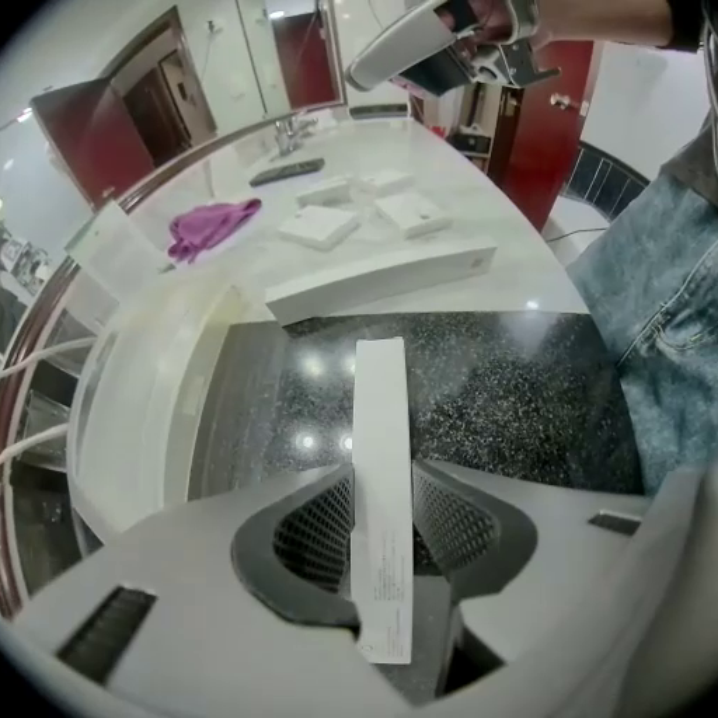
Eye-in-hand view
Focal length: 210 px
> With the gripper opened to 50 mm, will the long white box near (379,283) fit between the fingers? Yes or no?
yes
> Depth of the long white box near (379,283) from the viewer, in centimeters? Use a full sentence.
Measured from the camera, the long white box near (379,283) is 15.5 cm away.
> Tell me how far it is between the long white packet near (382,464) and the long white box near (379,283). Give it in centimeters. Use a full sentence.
The direct distance between the long white packet near (382,464) and the long white box near (379,283) works out to 12.4 cm.
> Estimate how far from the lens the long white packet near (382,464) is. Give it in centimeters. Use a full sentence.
The camera is separated from the long white packet near (382,464) by 11.3 cm.
